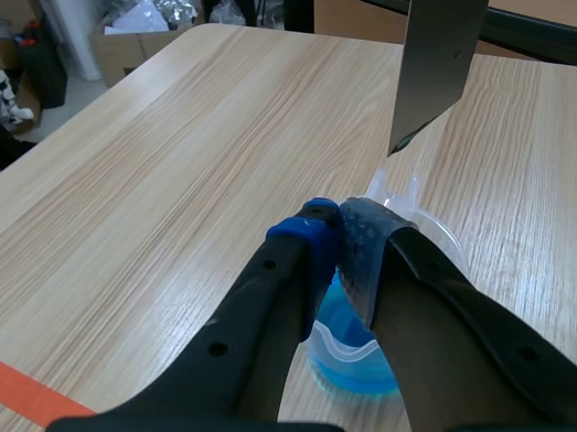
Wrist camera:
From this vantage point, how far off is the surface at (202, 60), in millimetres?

586

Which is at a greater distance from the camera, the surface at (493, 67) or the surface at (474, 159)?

surface at (493, 67)

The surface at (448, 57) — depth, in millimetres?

136

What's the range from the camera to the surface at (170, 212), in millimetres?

380

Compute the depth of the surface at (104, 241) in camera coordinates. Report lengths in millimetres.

360

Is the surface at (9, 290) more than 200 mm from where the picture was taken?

yes

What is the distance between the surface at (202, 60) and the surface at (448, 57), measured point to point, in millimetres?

505

